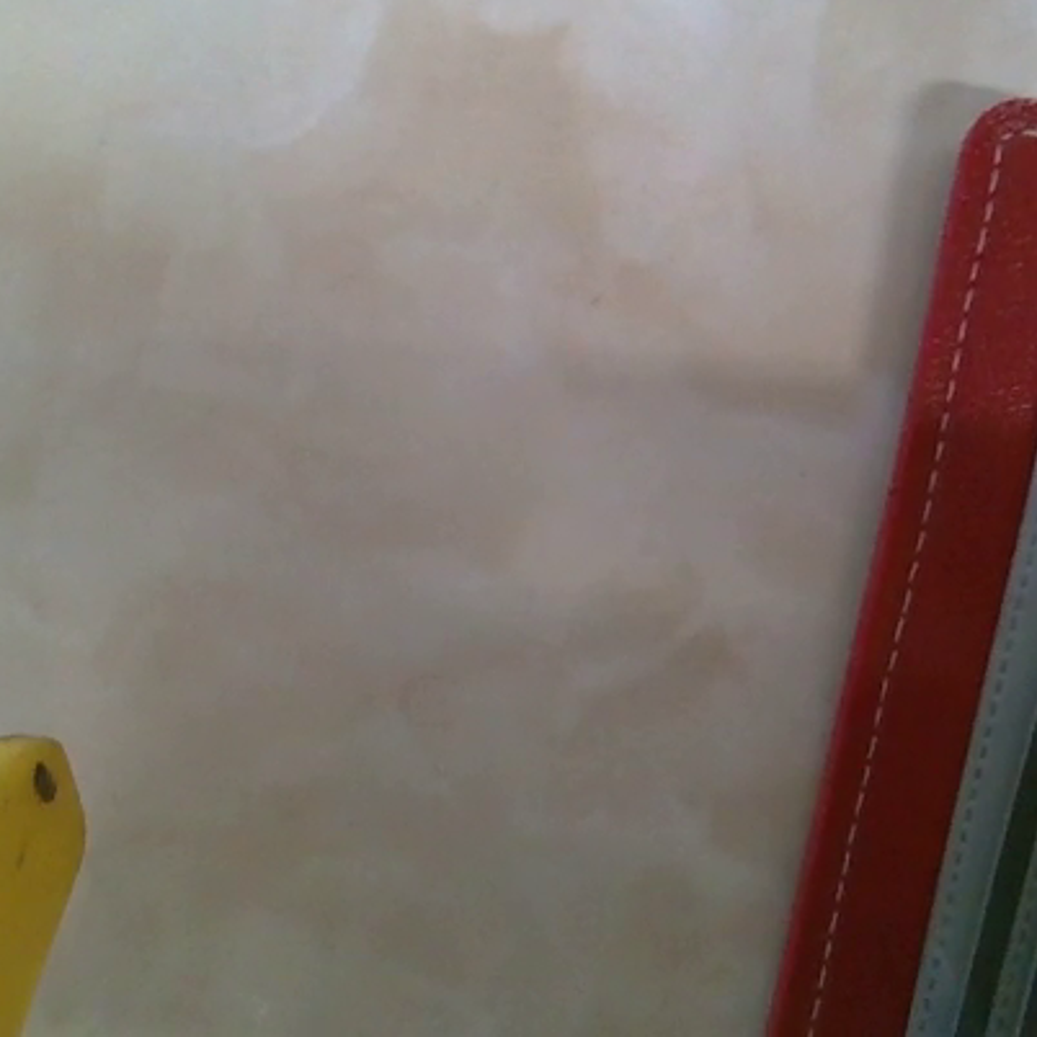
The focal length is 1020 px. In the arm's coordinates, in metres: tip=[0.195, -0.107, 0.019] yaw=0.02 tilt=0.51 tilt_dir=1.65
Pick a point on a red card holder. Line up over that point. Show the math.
Red card holder: pixel (1033, 166)
Going straight down, the gripper lands at: (582, 764)
Offset right in the image ≈ 0.043 m
Offset up in the image ≈ 0.059 m
Image right, in the arm's axes = (cos(yaw), sin(yaw)) = (cos(0.02), sin(0.02)) = (1.000, 0.020)
Image up, in the arm's axes = (-sin(yaw), cos(yaw)) = (-0.020, 1.000)
Move = offset right × image right + offset up × image up = 0.043 × (1.000, 0.020) + 0.059 × (-0.020, 1.000) = (0.042, 0.060) m
New position = tip + move = (0.195, -0.107) + (0.042, 0.060) = (0.237, -0.047) m
Distance to move = √(0.042² + 0.060²) = 0.073 m
Lined up before the move (within 0.02 m)? 0.073 ≥ 0.02, so no
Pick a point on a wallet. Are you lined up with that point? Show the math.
Wallet: pixel (968, 690)
Going straight down, the gripper lands at: (582, 764)
Offset right in the image ≈ 0.036 m
Offset up in the image ≈ 0.009 m
Image right, in the arm's axes = (cos(yaw), sin(yaw)) = (cos(0.02), sin(0.02)) = (1.000, 0.020)
Image up, in the arm's axes = (-sin(yaw), cos(yaw)) = (-0.020, 1.000)
Move = offset right × image right + offset up × image up = 0.036 × (1.000, 0.020) + 0.009 × (-0.020, 1.000) = (0.036, 0.010) m
New position = tip + move = (0.195, -0.107) + (0.036, 0.010) = (0.231, -0.097) m
Distance to move = √(0.036² + 0.010²) = 0.037 m
Lined up (within 0.02 m)? 0.037 ≥ 0.02, so no
